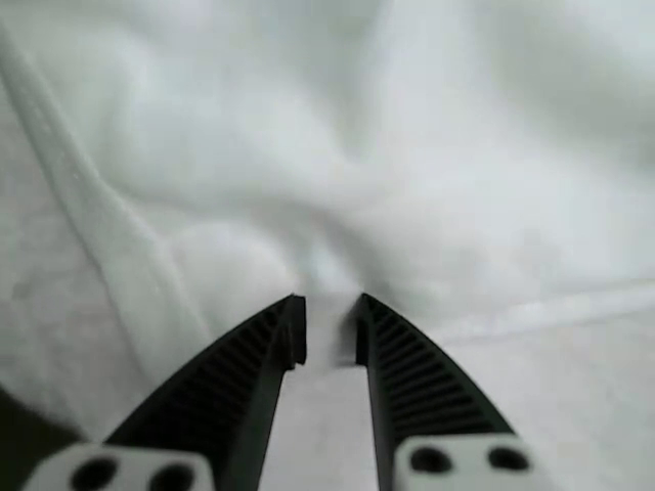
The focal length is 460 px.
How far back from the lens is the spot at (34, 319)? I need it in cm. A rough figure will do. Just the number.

13

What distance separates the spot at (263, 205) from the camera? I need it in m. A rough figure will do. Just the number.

0.12

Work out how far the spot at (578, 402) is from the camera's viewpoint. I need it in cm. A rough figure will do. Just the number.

13

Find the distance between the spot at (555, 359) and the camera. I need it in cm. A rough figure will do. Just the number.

12

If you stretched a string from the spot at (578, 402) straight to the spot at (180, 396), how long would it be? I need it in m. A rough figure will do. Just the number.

0.11

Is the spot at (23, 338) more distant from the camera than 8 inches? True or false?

false

